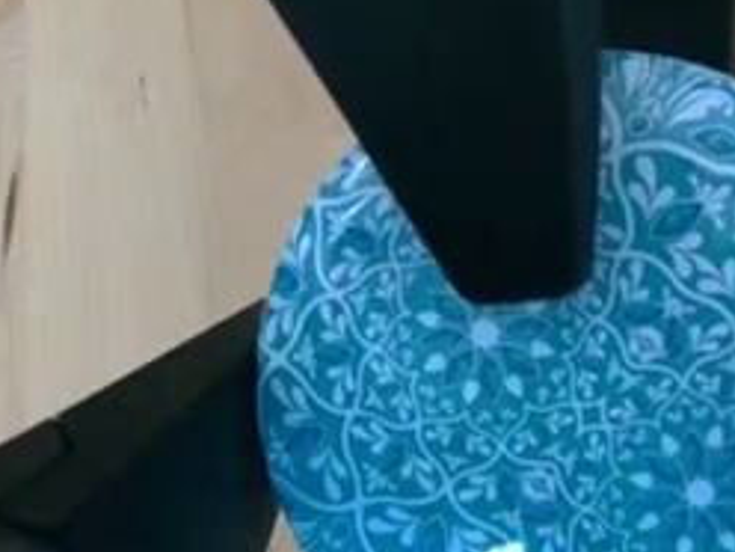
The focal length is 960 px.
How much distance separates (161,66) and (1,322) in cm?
8.7

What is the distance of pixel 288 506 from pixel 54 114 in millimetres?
226

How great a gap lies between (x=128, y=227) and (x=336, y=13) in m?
0.219

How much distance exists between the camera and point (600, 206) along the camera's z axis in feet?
0.276

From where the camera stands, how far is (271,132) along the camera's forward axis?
29.1cm

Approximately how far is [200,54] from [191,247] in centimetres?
6.5

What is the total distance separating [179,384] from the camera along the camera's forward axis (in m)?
0.085

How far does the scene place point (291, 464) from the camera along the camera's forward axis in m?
0.093

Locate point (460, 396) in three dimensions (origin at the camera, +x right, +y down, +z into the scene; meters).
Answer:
(0.009, 0.011, 0.089)

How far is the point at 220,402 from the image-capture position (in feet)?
0.279

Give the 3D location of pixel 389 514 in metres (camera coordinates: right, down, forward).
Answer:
(0.002, 0.022, 0.092)

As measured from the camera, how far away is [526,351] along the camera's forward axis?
0.286 feet

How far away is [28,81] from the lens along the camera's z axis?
29.8 cm

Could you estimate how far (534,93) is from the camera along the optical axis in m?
0.073

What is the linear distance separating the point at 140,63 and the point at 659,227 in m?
0.243

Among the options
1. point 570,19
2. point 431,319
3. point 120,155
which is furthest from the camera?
point 120,155

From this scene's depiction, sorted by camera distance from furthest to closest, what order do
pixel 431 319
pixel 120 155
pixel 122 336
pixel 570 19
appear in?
pixel 120 155 → pixel 122 336 → pixel 431 319 → pixel 570 19

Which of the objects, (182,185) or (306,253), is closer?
(306,253)

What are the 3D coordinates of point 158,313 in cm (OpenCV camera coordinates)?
(-5.5, 0.9, 27.0)

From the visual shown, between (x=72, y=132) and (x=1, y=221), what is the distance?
3.2 cm

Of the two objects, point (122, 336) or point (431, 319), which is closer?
point (431, 319)

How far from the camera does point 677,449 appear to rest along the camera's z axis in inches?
3.36

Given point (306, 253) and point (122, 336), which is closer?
point (306, 253)
